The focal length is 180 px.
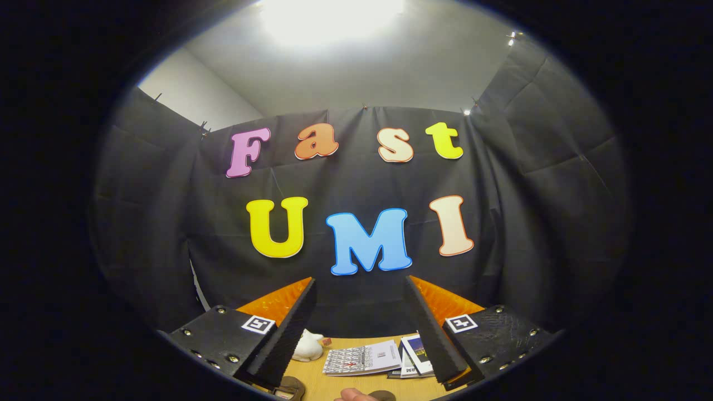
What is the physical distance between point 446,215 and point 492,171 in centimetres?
36.7

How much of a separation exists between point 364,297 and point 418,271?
258mm

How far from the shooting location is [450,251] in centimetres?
68.7

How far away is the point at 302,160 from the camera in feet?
2.798

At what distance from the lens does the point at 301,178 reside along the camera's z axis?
83.1cm

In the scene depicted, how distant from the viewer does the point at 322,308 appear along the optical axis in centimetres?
67.1

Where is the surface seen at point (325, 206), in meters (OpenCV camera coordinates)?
(-0.158, -0.005, 0.787)

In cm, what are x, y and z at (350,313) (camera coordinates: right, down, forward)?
(-4.7, 51.6, 65.9)

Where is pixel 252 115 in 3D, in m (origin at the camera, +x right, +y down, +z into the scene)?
(-1.494, -1.444, 1.853)

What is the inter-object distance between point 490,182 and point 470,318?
871 mm

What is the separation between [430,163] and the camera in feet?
2.638

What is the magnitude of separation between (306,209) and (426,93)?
218.8 cm

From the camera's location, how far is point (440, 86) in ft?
5.207

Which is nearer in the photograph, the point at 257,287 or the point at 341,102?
the point at 257,287

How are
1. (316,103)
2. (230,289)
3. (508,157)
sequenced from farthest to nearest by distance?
(316,103) > (230,289) > (508,157)

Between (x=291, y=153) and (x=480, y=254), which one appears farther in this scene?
(x=291, y=153)

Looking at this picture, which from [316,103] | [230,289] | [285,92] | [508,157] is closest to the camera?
[508,157]

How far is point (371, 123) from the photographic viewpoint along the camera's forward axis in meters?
0.880

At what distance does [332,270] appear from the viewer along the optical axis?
71.5 centimetres

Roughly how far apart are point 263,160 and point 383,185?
0.659 metres

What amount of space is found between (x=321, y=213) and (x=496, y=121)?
1020 mm

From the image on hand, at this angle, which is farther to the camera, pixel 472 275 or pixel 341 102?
pixel 341 102

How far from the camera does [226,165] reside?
0.844 m
